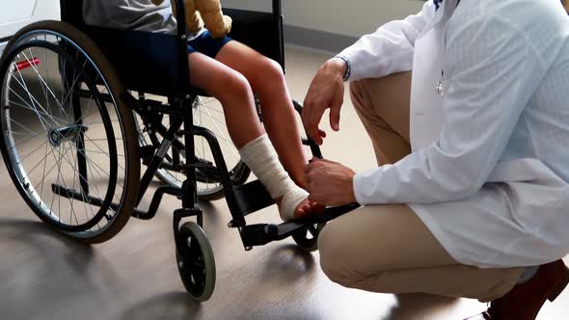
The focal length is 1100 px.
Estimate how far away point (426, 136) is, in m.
3.037
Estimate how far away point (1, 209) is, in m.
4.024
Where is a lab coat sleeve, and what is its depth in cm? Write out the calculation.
Position in the image: (468, 117)
Endpoints: (408, 201), (535, 24)
Apparent span = √((535 − 408)² + (201 − 24)²) = 218 px
Actual span ≈ 55.0 cm
Depth = focal length × actual span / apparent span = 1100 × 55.0 / 218 = 277.5 cm
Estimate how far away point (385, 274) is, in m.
3.032
